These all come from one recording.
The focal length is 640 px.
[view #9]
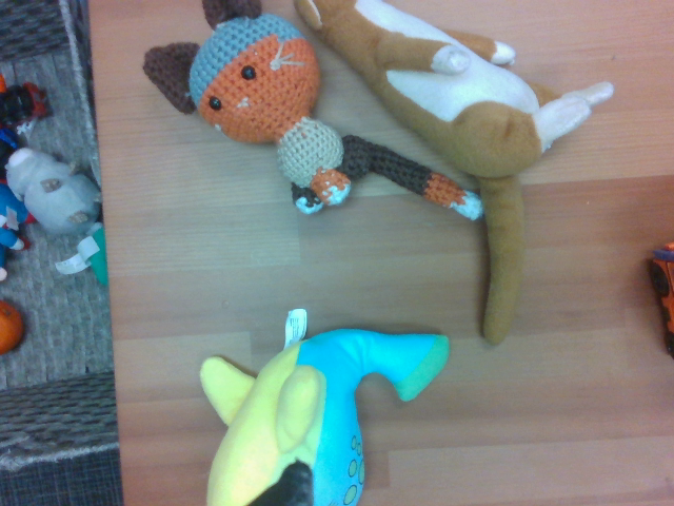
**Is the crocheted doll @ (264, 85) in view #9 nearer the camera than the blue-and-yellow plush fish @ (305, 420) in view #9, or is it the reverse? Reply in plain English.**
The blue-and-yellow plush fish is closest.

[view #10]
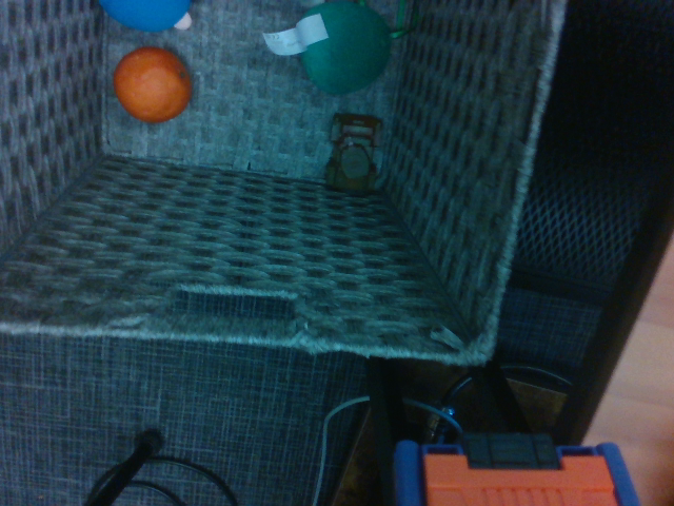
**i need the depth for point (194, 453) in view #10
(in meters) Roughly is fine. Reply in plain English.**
The camera is 0.54 meters from point (194, 453) in view #10.

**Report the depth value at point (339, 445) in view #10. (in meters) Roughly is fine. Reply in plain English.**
Roughly 0.53 meters from the viewpoint.

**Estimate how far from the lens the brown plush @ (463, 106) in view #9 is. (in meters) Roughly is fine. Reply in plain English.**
I'd say 0.37 meters.

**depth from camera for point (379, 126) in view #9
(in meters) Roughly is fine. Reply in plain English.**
Approximately 0.43 meters.

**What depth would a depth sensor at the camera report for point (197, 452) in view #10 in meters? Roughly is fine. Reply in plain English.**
Maybe 0.54 meters.

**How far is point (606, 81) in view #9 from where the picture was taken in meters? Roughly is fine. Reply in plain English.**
Point (606, 81) in view #9 sits about 0.43 meters away.

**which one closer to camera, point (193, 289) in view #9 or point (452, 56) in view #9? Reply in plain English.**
Point (452, 56) in view #9 is closer to the camera.

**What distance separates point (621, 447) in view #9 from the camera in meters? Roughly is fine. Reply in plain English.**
Point (621, 447) in view #9 sits about 0.42 meters away.

